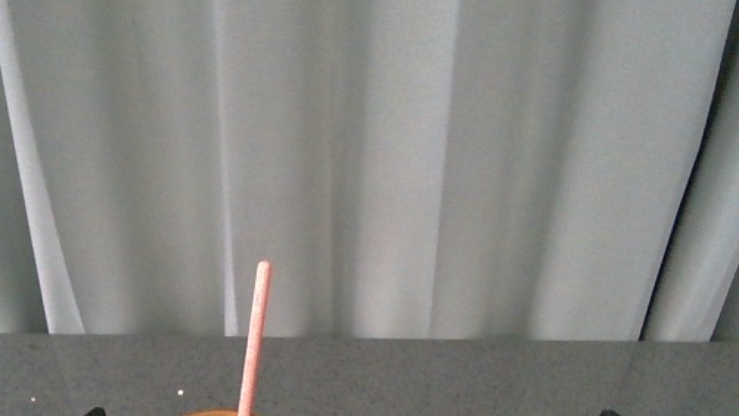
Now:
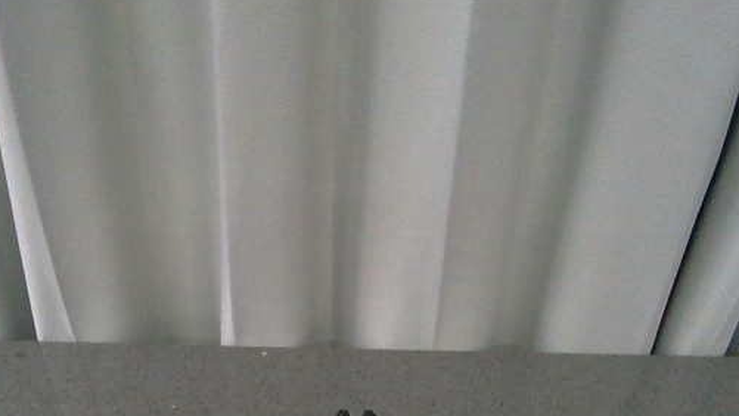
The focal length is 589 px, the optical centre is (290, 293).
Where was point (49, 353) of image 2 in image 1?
[60, 344]
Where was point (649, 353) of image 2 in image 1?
[637, 339]
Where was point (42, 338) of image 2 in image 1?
[53, 331]
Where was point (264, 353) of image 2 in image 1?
[267, 342]
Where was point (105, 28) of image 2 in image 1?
[114, 34]
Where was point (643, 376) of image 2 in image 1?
[631, 361]
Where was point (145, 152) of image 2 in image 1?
[151, 151]
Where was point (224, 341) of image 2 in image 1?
[228, 332]
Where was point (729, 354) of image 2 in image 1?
[714, 340]
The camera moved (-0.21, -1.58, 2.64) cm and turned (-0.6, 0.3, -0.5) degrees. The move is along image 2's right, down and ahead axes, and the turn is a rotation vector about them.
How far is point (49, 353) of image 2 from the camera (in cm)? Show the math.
Same point in image 1: (60, 344)
Lens distortion: small
Without the rotation = (60, 344) rotated by (0.6, -0.3, 0.5) degrees = (56, 336)
Parallax in y = 336 − 353 = -17 px
Pixels from centre = 336 − 293 = 43 px
Depth = (focal length × move down − pixels from centre × move ahead) / parallax = (589 × (-1.58) − 43 × 2.64) / (-17) = (-930.62 − 113.52) / (-17) = -1044.14 / (-17) = 61.4 cm
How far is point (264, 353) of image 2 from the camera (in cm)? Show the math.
Same point in image 1: (267, 342)
Lens distortion: small
Without the rotation = (267, 342) rotated by (0.6, -0.3, 0.5) degrees = (264, 336)
Parallax in y = 336 − 353 = -17 px
Pixels from centre = 336 − 293 = 43 px
Depth = (focal length × move down − pixels from centre × move ahead) / parallax = (589 × (-1.58) − 43 × 2.64) / (-17) = (-930.62 − 113.52) / (-17) = -1044.14 / (-17) = 61.4 cm
